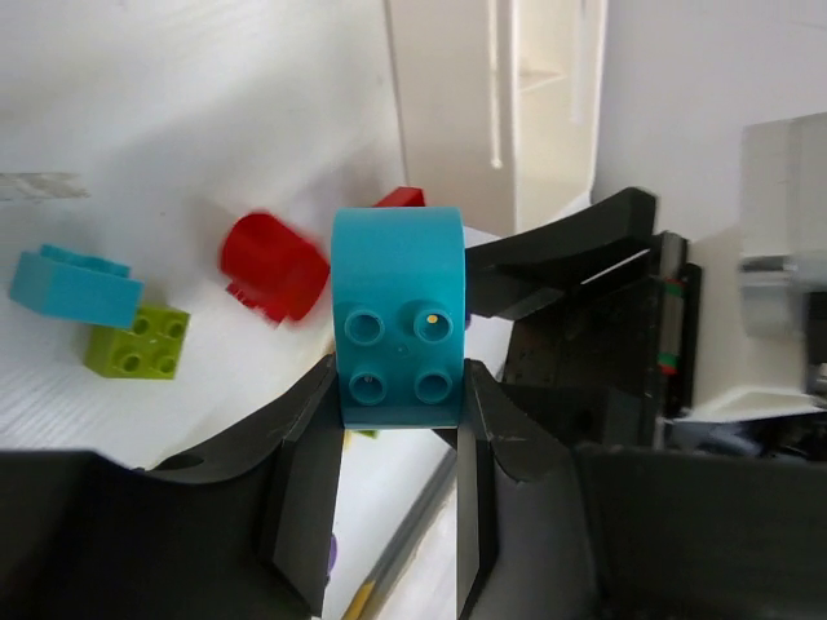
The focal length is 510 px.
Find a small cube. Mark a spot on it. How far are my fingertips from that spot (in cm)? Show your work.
Where the fingertips would meet: pixel (392, 371), depth ~ 14.9 cm
Small cube: pixel (142, 351), depth ~ 21.5 cm
Forward = object depth - fingertip depth = 21.5 - 14.9 = 6.6 cm
Right of the fingertips ~ -10.9 cm
Down from the fingertips ~ -0.1 cm
Distance = sqrt(forward**2 + right**2 + down**2) = sqrt(6.6**2 + (-10.9)**2 + (-0.1)**2) = 12.7 cm
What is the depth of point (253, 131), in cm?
25.7
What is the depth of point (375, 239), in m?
0.128
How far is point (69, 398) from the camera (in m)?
0.213
